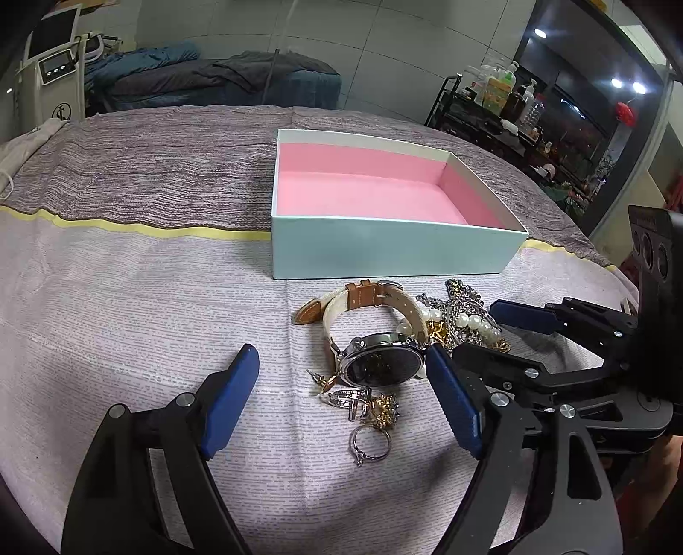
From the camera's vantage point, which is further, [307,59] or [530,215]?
[307,59]

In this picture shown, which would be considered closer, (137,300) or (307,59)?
(137,300)

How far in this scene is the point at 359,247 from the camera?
0.507ft

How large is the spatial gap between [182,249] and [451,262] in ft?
0.64

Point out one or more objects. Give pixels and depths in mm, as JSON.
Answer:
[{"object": "small stone", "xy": [371, 443], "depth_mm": 106}]

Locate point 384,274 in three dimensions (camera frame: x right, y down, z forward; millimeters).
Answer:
(30, -1, 179)

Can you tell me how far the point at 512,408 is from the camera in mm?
63

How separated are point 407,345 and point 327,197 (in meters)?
0.17

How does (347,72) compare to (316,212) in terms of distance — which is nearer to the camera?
(316,212)

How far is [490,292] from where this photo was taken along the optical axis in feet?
0.62

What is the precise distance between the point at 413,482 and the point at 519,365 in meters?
0.08

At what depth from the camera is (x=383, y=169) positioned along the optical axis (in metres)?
0.27

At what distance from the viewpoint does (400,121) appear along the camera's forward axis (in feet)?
1.61

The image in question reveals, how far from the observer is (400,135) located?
40.2 centimetres

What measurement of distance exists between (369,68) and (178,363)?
4.997ft

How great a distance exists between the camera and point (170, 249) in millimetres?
159

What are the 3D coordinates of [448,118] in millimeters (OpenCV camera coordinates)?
(358, -519, 704)

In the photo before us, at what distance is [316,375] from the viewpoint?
12.5cm
